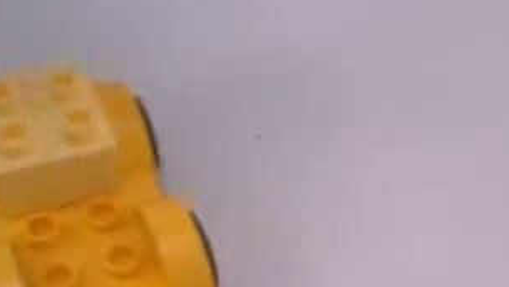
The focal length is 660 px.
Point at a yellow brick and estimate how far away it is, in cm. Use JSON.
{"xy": [49, 143], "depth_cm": 16.9}
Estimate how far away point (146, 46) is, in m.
0.25
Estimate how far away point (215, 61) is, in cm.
25.6
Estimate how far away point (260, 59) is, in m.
0.26
